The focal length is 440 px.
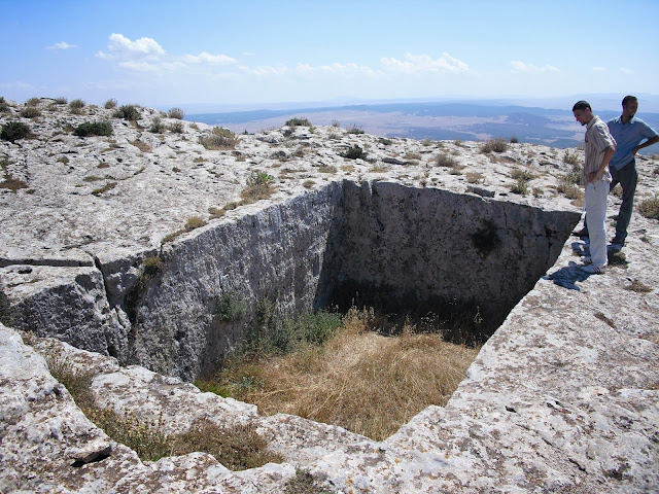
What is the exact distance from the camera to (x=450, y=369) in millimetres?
5988

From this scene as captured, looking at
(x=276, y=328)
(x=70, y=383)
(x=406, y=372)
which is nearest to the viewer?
(x=70, y=383)

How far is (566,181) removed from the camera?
8.81m

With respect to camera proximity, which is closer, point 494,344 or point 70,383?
point 70,383

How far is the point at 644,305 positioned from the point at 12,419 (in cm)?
590

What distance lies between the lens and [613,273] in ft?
18.5

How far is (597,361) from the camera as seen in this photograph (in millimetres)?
4004

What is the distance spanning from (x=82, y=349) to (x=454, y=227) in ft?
20.6

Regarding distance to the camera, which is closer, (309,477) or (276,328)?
(309,477)

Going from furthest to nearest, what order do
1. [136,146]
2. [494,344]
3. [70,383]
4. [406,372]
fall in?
[136,146] → [406,372] → [494,344] → [70,383]

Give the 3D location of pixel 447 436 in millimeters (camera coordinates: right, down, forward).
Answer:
(834, 1343, 3080)

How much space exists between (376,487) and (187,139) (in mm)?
9626

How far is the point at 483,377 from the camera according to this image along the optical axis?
3.92 meters

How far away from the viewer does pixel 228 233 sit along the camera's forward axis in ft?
20.5

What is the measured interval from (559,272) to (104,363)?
543 cm

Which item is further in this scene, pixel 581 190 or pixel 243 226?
pixel 581 190

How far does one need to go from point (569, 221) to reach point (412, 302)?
3.14 metres

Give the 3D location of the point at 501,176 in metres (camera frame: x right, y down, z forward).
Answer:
(3.62, -1.48, 9.13)

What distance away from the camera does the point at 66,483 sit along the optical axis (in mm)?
2268

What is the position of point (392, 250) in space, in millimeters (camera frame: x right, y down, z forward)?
(1262, 72, 8680)

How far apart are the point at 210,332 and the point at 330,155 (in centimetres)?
565

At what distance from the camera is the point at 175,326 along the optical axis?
5.47 meters

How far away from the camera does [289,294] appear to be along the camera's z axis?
25.5ft
